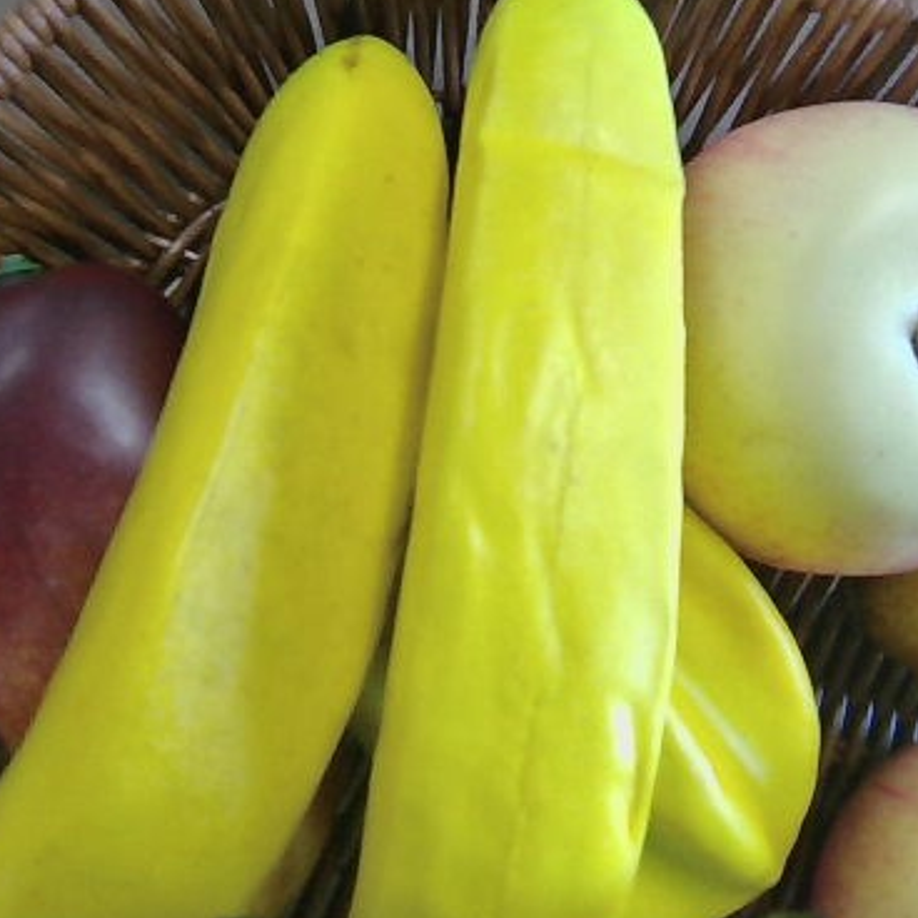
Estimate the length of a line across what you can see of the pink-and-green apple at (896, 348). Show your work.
Actual span: about 7.4 cm
Edge pixels: (895, 570), (899, 106)
Span in the image = sqrt((899 - 895)^2 + (570 - 106)^2) = 464 px
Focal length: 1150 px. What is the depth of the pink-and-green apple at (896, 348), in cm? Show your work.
Distance from the camera = focal length * actual span / span in the image = 1150 * 7.4 / 464 = 18.3 cm
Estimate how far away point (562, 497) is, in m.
0.145
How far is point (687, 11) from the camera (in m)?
0.217
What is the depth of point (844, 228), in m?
0.173
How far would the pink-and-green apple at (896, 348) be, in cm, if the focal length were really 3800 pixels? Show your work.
Distance from the camera = focal length * actual span / span in the image = 3800 * 7.4 / 464 = 60.6 cm
